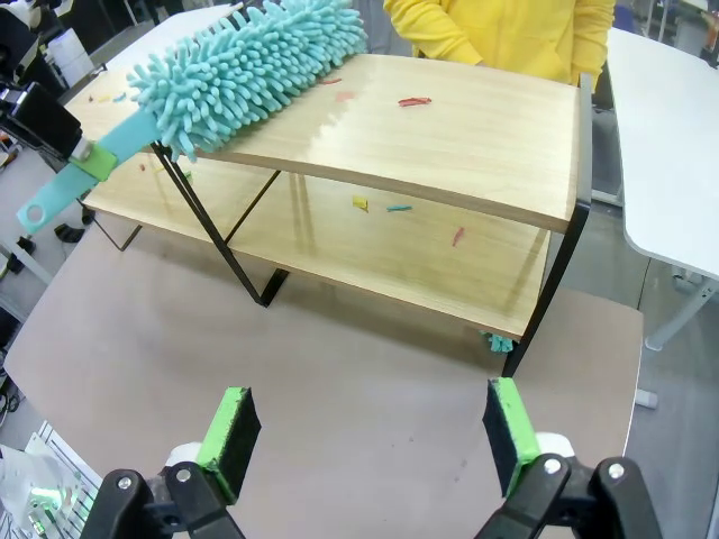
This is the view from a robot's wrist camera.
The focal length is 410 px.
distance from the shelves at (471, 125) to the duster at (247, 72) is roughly 8.1 in
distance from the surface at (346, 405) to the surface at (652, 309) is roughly 51.0 in
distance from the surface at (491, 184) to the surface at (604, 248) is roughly 56.5 in
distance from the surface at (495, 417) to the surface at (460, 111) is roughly 11.4 in
